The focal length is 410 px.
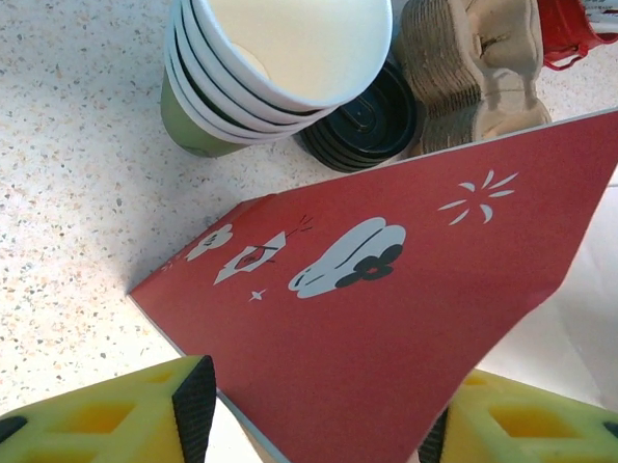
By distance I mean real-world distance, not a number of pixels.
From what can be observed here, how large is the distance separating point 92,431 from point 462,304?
7.1 centimetres

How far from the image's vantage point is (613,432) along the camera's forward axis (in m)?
0.06

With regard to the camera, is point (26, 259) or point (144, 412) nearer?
point (144, 412)

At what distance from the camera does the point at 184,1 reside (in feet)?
0.51

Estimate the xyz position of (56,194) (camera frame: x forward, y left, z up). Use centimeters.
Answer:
(26.2, 16.6, 2.4)

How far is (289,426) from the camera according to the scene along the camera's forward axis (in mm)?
78

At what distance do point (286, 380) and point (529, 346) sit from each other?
5.42 inches

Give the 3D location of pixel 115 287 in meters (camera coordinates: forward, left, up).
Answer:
(0.277, 0.133, -0.038)

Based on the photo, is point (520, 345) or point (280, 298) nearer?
point (280, 298)

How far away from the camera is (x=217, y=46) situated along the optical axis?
0.15 metres

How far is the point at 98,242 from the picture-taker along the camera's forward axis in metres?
0.27

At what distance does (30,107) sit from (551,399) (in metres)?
0.31

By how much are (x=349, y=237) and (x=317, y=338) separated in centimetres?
4.7

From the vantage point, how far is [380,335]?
8.5 centimetres

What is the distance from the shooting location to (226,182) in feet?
1.04

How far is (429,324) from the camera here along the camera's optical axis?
8.0 centimetres

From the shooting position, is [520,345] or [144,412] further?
[520,345]

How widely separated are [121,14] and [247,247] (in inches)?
8.36

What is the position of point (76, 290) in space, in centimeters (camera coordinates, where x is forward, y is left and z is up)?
(26.6, 15.5, -3.9)

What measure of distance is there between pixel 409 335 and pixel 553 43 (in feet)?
1.40

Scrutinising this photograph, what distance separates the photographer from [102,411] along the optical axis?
0.229 ft

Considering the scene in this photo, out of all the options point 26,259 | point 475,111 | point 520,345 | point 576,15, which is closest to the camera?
point 520,345

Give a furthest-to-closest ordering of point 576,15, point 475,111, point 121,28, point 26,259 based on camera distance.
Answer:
point 576,15
point 475,111
point 121,28
point 26,259
